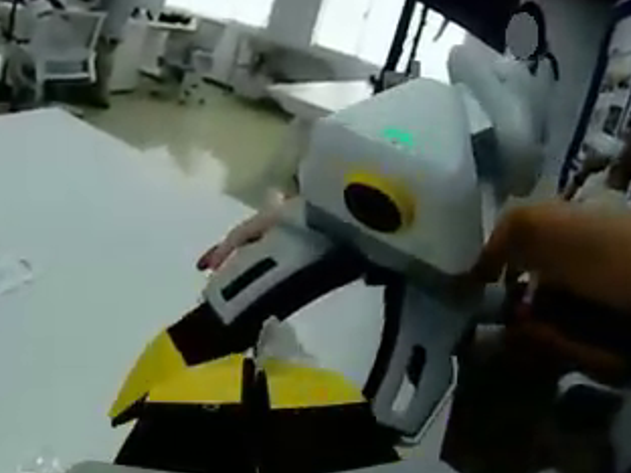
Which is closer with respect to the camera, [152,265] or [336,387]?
[336,387]

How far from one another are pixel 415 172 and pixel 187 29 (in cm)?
490.8

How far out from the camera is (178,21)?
14.087 feet

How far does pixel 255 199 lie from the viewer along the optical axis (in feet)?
9.038

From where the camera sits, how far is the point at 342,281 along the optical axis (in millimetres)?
193

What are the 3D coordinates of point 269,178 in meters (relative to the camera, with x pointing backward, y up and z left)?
(-3.100, 0.421, 0.332)

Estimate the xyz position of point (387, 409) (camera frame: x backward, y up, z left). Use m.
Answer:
(-0.154, -0.067, -0.029)

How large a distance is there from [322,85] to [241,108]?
203.7cm

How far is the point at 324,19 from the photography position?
4495 mm

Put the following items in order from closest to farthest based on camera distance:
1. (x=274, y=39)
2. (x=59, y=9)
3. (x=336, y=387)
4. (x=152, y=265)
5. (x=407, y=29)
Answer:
(x=336, y=387) < (x=152, y=265) < (x=407, y=29) < (x=59, y=9) < (x=274, y=39)

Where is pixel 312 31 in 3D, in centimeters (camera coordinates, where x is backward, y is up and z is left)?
(-456.8, 236.2, -0.9)

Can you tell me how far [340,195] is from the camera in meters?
0.146

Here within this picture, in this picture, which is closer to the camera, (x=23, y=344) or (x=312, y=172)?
(x=312, y=172)

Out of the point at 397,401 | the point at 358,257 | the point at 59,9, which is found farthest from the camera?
the point at 59,9

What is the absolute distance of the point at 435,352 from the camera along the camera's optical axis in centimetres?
16.0

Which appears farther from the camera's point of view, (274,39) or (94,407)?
(274,39)

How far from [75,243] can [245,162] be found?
2.734m

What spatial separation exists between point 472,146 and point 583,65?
4.833 m

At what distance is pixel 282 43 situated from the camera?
183.52 inches

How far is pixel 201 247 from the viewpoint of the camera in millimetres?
718

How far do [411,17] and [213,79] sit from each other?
4243 millimetres

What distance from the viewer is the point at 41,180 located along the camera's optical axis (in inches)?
27.55

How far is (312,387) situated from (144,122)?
3685 mm
